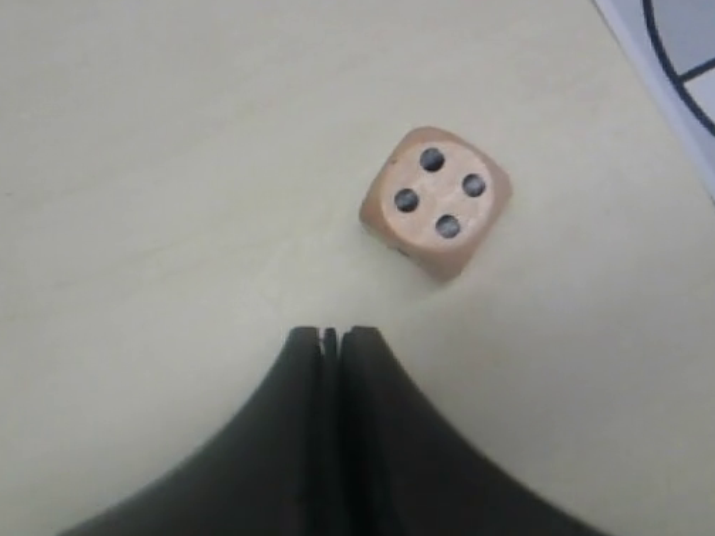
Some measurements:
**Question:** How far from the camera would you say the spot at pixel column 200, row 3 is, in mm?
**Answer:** 205

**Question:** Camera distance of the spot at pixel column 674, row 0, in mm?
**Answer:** 191

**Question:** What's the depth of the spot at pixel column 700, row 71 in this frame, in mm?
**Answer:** 189

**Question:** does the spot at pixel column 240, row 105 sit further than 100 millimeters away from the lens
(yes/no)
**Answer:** Yes

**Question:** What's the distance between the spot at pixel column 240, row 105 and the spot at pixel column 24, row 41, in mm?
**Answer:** 71

